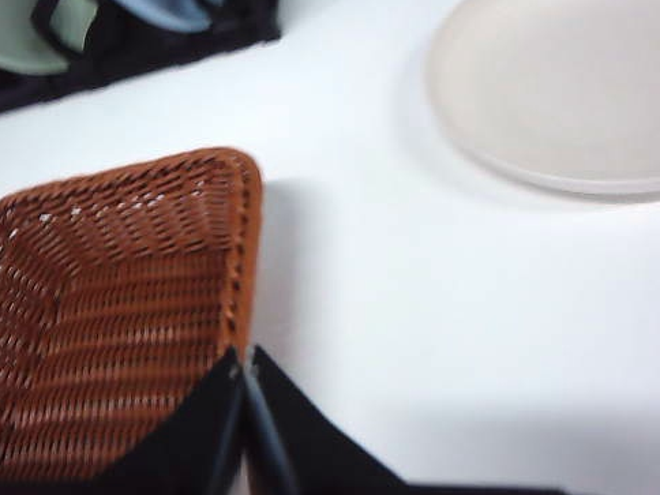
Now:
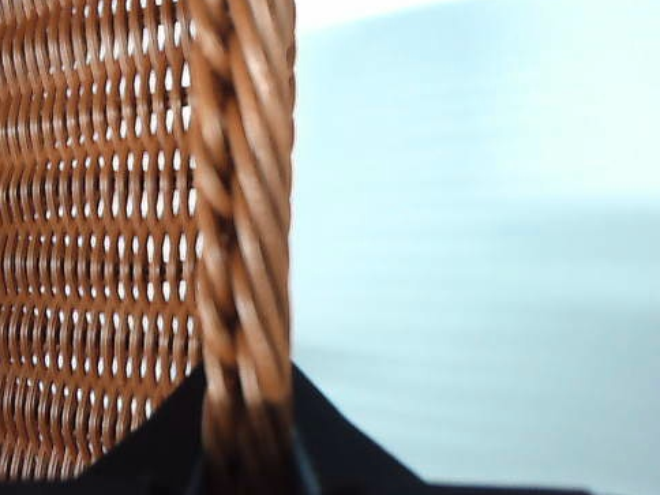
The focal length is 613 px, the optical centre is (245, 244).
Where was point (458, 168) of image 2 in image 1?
hidden
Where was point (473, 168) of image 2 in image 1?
hidden
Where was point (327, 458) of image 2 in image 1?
on the gripper
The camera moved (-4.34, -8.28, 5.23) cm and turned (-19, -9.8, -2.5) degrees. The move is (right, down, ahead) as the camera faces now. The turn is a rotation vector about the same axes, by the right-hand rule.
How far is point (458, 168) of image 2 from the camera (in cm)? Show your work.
Match in image 1: hidden, so can't triangulate
Estimated depth ≈ 30.9 cm
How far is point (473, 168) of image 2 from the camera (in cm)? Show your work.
Match in image 1: hidden, so can't triangulate
Estimated depth ≈ 30.4 cm
